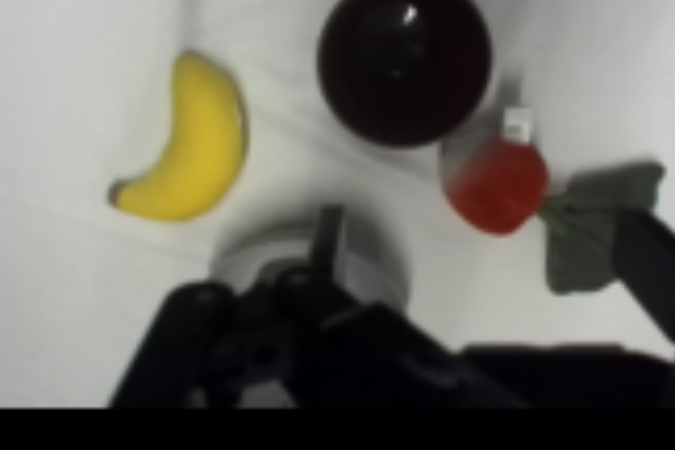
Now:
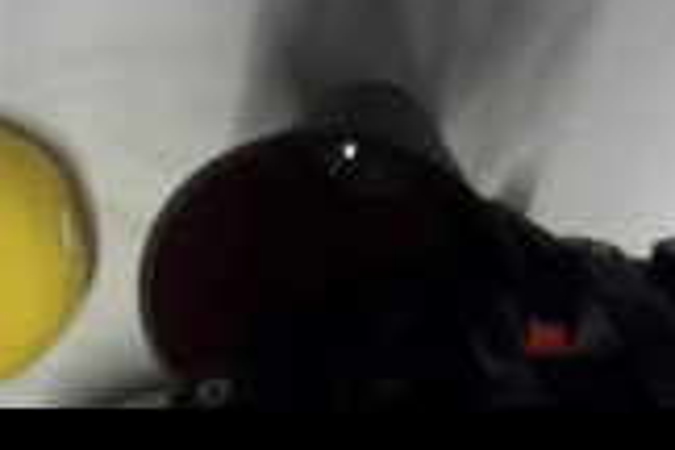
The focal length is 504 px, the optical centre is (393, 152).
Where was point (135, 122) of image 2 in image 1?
[269, 53]
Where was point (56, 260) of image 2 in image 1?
[233, 130]
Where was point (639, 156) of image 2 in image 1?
[592, 59]
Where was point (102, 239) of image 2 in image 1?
[250, 130]
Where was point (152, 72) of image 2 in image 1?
[279, 22]
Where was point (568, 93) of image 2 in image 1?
[536, 18]
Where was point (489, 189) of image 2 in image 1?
[490, 87]
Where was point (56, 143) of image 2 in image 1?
[226, 69]
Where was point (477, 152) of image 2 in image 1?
hidden
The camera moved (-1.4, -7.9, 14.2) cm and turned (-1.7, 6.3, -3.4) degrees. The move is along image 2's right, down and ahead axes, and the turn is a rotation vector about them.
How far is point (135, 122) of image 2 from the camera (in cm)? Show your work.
Match in image 1: (269, 53)
Lens distortion: small
With the camera's turn undone = (269, 53) rotated by (1.7, -6.3, 3.4) degrees = (214, 25)
Parallax in y = 25 - 122 = -97 px
Pixels from centre = 25 - 152 = -127 px
Depth = (focal length * move down - pixels from centre * move ahead) / parallax = (504 * (-7.9) - (-127) * 14.2) / (-97) = (-3981.6 - (-1803.4)) / (-97) = -2178.2 / (-97) = 22.5 cm
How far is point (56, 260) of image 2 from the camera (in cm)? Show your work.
Match in image 1: (233, 130)
Lens distortion: small
With the camera's turn undone = (233, 130) rotated by (1.7, -6.3, 3.4) degrees = (171, 102)
Parallax in y = 102 - 260 = -158 px
Pixels from centre = 102 - 152 = -50 px
Depth = (focal length * move down - pixels from centre * move ahead) / parallax = (504 * (-7.9) - (-50) * 14.2) / (-158) = (-3981.6 - (-710)) / (-158) = -3271.6 / (-158) = 20.7 cm
